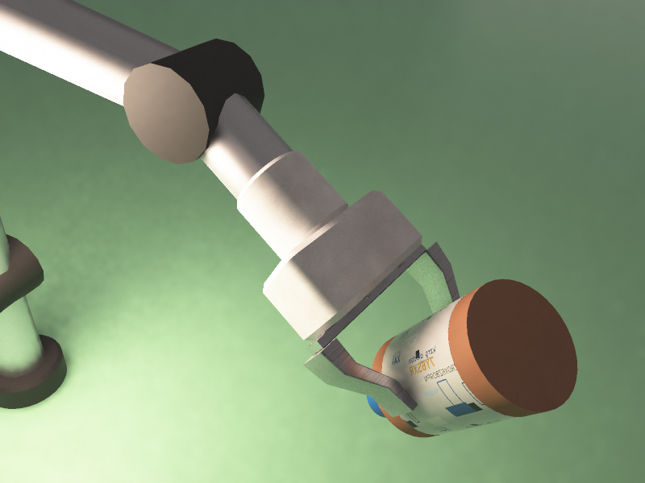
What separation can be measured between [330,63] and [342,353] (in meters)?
1.462

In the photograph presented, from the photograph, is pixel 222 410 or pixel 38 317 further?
pixel 38 317

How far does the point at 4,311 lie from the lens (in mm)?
476

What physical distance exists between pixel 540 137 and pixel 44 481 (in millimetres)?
1276

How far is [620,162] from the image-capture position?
4.046 ft

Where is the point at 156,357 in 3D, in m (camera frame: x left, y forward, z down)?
(0.203, 0.611, 0.142)

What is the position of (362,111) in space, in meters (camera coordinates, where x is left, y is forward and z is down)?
(-0.104, 1.306, -0.340)

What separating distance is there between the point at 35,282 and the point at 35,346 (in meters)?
0.084

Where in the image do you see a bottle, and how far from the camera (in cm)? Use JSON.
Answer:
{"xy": [480, 361], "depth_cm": 22.9}

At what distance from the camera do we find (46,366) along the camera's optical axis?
54.2 centimetres

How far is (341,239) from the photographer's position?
0.284 m

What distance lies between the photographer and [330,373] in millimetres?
273

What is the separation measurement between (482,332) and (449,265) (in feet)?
0.307

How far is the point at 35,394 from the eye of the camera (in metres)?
0.532

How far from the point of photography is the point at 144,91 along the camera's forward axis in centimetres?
29.6

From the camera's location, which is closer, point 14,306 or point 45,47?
point 45,47

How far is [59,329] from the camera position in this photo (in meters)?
0.628

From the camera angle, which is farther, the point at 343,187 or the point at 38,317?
the point at 343,187
